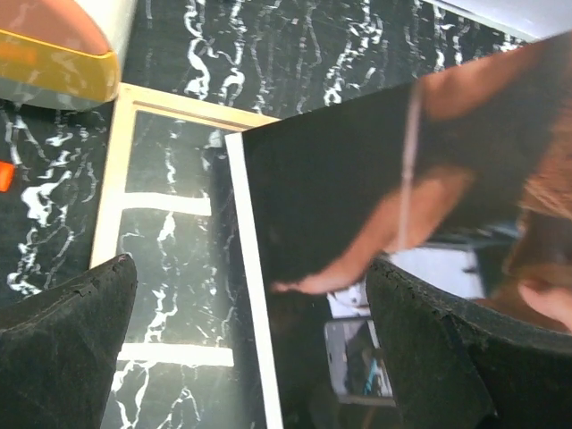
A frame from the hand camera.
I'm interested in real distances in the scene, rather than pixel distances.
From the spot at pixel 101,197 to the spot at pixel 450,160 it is 308 millimetres.
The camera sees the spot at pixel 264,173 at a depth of 356 millimetres.
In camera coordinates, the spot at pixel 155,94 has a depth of 387 millimetres.
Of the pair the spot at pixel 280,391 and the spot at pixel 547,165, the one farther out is the spot at pixel 280,391.
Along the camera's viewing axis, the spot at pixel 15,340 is 71 millimetres out.
